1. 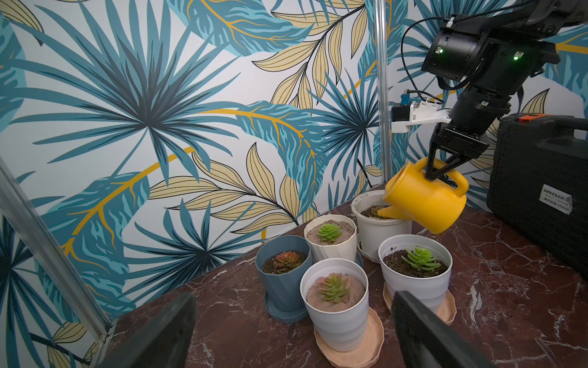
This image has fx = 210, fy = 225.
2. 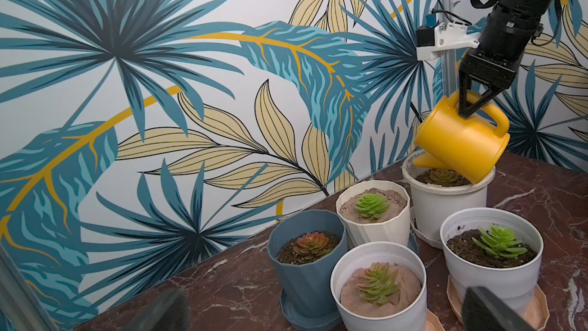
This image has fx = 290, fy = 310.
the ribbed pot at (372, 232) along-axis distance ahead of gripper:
30 cm
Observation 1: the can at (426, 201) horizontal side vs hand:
right
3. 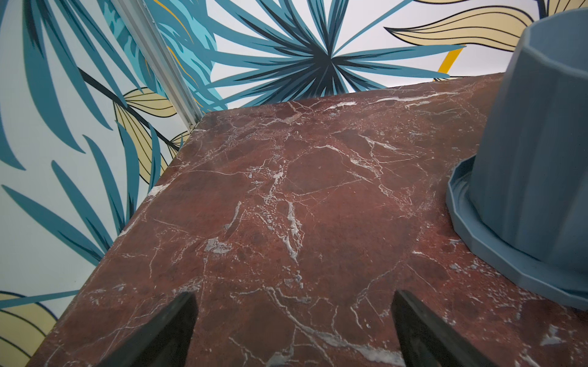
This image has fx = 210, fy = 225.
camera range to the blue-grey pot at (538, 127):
11 cm
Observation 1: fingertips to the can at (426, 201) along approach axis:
28 cm
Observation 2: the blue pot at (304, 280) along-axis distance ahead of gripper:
24 cm
